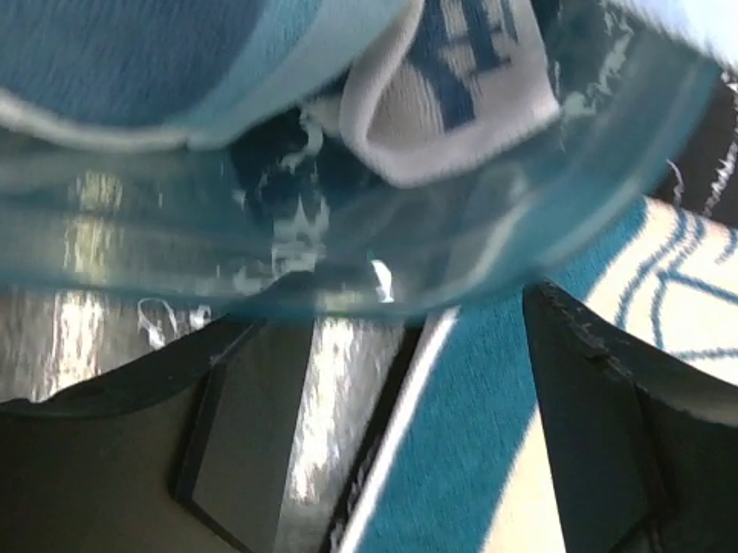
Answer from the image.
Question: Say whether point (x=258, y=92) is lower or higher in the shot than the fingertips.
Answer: higher

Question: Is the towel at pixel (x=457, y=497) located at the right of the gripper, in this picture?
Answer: yes

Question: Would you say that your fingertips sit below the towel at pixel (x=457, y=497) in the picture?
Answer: no

